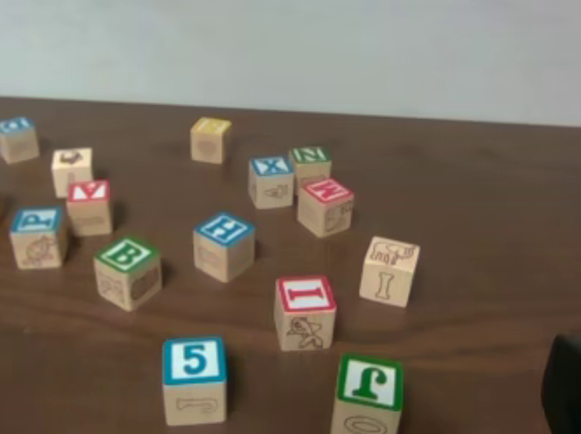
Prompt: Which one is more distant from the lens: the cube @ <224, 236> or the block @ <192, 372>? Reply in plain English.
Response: Of the two, the cube @ <224, 236> and the block @ <192, 372>, the farther is the cube.

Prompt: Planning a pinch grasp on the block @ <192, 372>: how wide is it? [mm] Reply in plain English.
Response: The width across the block @ <192, 372> works out to 29 millimeters.

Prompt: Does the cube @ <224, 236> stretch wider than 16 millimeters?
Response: Yes.

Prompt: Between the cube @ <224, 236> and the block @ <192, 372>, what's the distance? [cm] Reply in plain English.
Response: The direct distance between the cube @ <224, 236> and the block @ <192, 372> works out to 11.2 centimeters.

